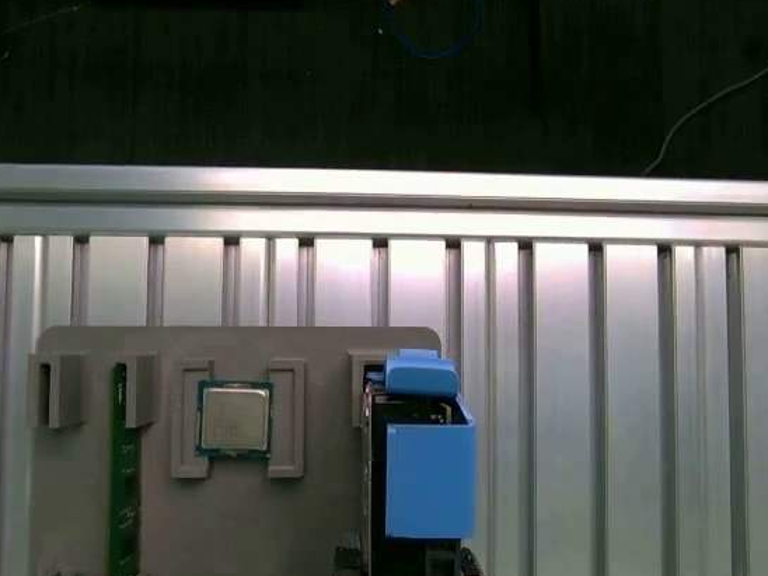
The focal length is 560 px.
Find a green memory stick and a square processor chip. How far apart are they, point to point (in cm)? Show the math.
Green memory stick: pixel (124, 510), depth ~ 26.4 cm
Square processor chip: pixel (233, 418), depth ~ 27.2 cm
Difference in the image plane ~ 6.7 cm
Depth difference = 27.2 - 26.4 = 0.8 cm
Straight-line distance = sqrt(difference in the image plane**2 + depth difference**2) = sqrt(6.7**2 + 0.8**2) = 6.7 cm
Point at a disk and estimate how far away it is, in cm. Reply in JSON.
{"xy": [426, 474], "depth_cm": 12.7}
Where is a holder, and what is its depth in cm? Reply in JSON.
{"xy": [303, 552], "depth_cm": 28.3}
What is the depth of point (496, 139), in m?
1.132
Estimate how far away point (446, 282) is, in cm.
30.0
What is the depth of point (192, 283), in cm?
29.2
